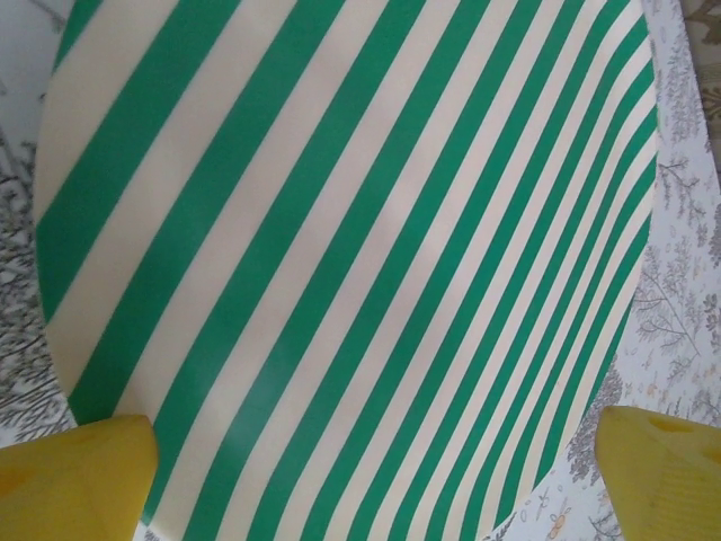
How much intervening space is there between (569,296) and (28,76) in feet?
0.663

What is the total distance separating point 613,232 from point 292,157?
170 mm

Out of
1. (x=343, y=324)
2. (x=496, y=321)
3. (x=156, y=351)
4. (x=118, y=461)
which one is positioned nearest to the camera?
(x=118, y=461)

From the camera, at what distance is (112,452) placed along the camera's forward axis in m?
0.080

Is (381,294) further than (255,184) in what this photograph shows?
Yes

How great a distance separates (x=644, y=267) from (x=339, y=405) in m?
0.239

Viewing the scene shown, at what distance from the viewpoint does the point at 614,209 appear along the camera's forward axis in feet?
0.680

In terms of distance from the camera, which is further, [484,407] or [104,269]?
[484,407]

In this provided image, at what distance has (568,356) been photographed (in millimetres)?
208

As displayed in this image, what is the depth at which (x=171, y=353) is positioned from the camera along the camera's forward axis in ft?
0.344

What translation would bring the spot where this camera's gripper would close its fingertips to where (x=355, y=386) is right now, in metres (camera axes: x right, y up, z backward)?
(-0.005, -0.001, -0.040)

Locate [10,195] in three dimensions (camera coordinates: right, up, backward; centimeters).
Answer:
(-7.6, 1.6, -9.4)

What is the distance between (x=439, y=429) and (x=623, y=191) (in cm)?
14.4

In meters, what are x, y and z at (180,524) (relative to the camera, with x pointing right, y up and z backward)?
(-0.047, -0.065, -0.111)

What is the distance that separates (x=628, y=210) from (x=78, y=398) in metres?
0.233

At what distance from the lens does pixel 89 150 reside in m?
0.090

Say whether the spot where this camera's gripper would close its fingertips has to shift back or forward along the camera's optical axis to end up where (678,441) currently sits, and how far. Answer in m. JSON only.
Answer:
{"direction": "back", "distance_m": 0.021}

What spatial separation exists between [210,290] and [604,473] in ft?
0.320

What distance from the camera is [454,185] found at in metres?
0.142

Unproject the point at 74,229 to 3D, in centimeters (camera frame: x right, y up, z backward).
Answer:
(-6.1, 0.9, -9.1)

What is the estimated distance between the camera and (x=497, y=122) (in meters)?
0.148

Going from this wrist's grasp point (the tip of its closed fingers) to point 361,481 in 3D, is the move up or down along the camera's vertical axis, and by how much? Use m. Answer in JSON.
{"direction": "down", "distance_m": 0.034}

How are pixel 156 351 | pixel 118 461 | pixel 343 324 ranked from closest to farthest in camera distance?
pixel 118 461 < pixel 156 351 < pixel 343 324

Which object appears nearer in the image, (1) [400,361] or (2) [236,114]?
(2) [236,114]

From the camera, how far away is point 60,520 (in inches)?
2.67

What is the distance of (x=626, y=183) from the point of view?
0.208 m

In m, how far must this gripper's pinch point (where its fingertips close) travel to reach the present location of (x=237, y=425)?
0.043
